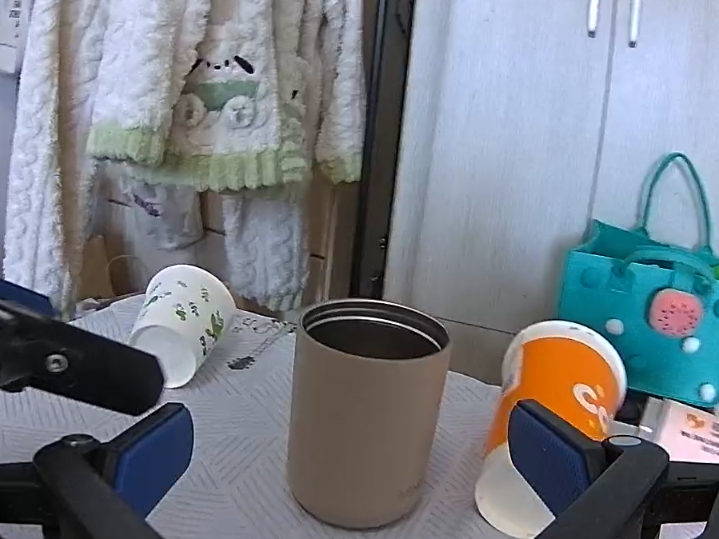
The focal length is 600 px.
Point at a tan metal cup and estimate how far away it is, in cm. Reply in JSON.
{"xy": [370, 367], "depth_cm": 24.7}
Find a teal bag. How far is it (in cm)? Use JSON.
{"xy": [677, 313], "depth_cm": 71.9}
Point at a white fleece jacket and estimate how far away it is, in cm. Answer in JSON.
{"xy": [50, 172], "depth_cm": 87.0}
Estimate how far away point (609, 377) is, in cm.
34.3
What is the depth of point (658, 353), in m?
0.764
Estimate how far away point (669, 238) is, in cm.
88.1
